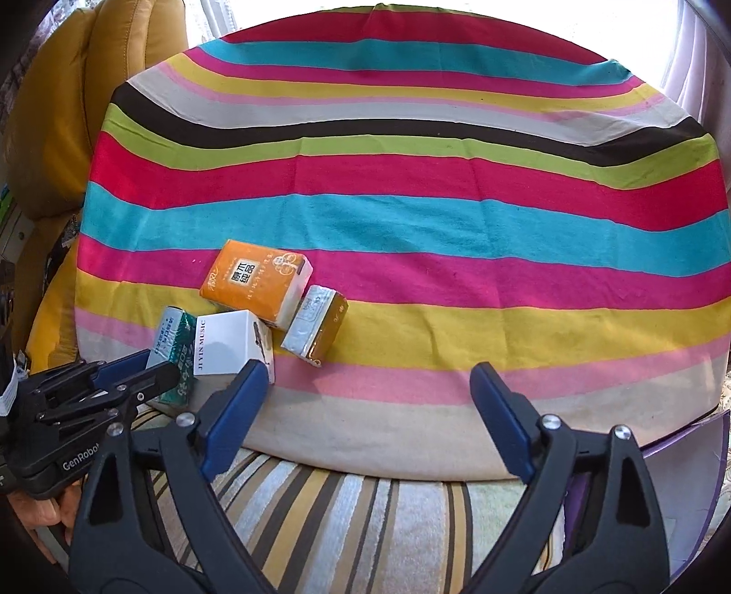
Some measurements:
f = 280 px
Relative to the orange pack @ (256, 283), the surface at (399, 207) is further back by six centimetres.
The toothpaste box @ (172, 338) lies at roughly sixteen centimetres from the camera.
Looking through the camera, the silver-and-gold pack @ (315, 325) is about sixteen centimetres away.
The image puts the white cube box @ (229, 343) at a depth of fifteen centimetres.
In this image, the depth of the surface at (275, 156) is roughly twenty-nine centimetres.
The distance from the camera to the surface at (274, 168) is twenty-eight centimetres.
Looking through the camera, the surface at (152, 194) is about twenty-eight centimetres away.
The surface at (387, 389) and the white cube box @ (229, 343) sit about ten centimetres from each other.
